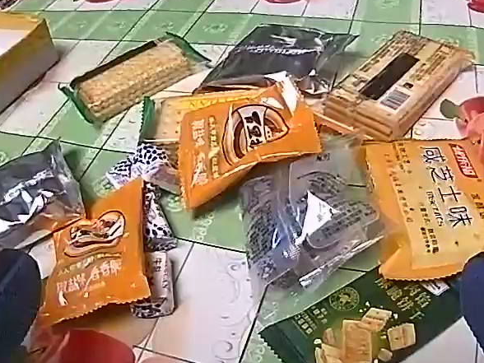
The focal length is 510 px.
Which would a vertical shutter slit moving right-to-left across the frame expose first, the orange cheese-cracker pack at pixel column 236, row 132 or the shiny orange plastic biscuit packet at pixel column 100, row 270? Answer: The orange cheese-cracker pack.
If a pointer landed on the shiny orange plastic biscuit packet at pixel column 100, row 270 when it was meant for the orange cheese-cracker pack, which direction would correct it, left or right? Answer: Right.
